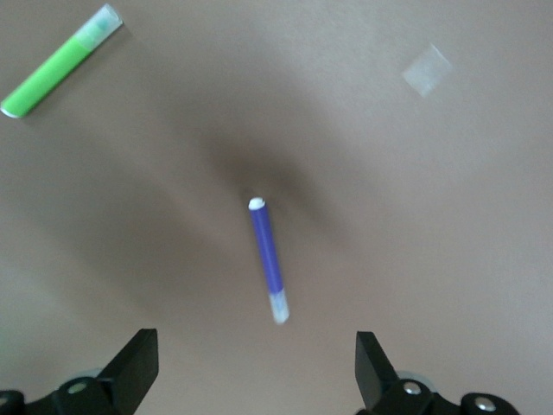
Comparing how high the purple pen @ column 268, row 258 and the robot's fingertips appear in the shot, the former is higher.
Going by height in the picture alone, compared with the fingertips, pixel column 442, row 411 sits lower.
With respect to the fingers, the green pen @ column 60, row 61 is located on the left.
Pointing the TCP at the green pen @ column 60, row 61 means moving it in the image up.
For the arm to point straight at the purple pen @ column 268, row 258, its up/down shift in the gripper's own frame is 0.9 cm up.
